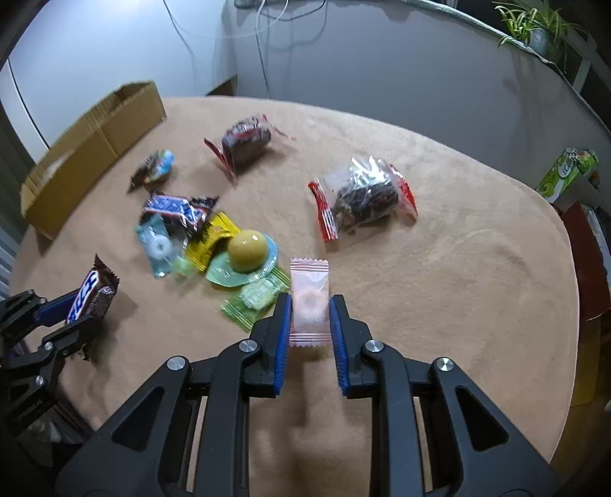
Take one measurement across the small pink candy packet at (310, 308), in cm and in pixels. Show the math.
Physical size ≈ 4.9 cm
Edge pixels: (310, 258), (310, 346)
Size in the image = 346 - 258 = 88 px
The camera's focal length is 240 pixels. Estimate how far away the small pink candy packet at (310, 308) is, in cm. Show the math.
Depth = focal length · physical size / size in the image = 240 · 4.9 / 88 = 13.4 cm
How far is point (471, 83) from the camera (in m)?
0.392
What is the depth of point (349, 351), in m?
0.076
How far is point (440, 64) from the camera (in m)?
0.394
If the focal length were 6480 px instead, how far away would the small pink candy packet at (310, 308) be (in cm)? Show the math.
Depth = focal length · physical size / size in the image = 6480 · 4.9 / 88 = 360.8 cm
